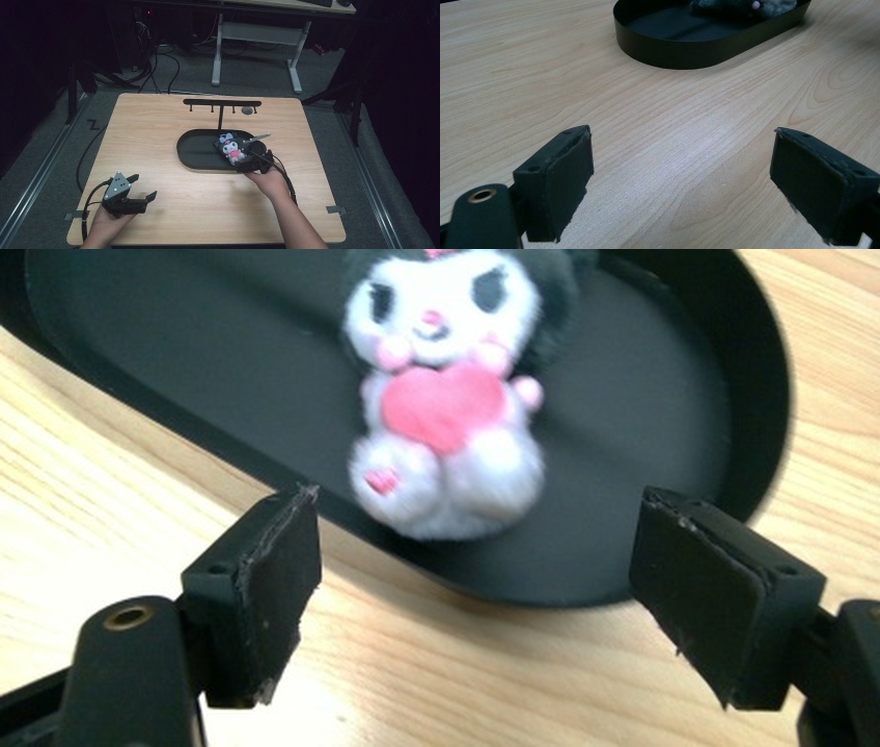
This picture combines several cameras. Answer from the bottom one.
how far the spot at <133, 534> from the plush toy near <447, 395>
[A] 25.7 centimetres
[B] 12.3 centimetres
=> [B]
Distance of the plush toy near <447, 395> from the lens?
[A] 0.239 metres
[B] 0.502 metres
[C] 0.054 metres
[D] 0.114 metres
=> [D]
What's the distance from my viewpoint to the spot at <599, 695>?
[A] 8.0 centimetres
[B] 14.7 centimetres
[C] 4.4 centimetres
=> [B]
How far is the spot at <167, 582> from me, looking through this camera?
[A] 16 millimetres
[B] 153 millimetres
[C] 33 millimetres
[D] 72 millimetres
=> [B]
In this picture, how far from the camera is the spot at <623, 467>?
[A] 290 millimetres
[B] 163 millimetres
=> [B]
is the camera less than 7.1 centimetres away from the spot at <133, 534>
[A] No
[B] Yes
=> [A]
